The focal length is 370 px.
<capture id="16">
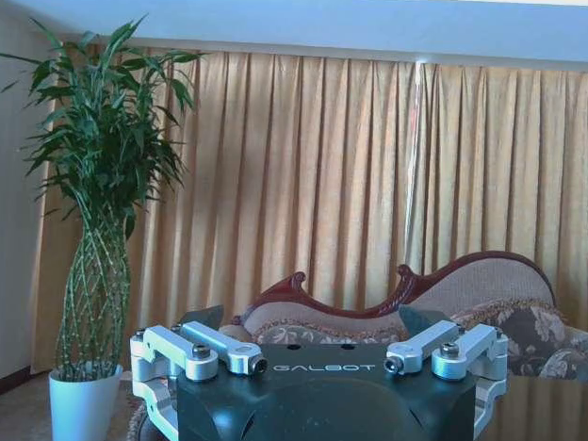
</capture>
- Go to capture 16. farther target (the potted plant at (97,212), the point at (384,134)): The point at (384,134)
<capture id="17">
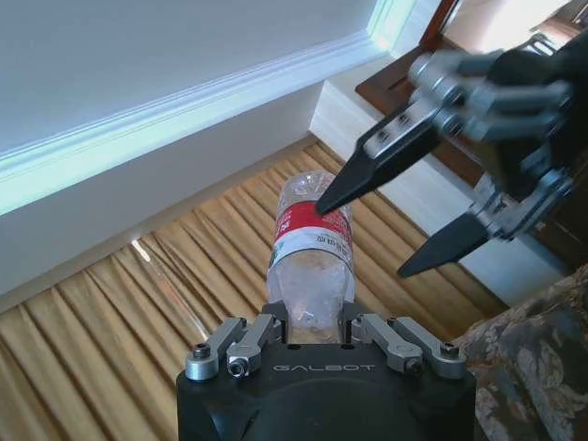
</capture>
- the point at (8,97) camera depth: 1.4 metres
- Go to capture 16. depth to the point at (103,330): 1.9 metres
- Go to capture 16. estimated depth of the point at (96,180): 1.8 metres
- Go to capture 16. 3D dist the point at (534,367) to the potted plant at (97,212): 2.2 metres
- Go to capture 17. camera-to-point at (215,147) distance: 2.1 metres
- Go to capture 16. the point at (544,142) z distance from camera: 2.6 metres
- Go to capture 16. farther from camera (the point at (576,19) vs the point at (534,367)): The point at (576,19)
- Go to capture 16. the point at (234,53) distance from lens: 2.6 metres
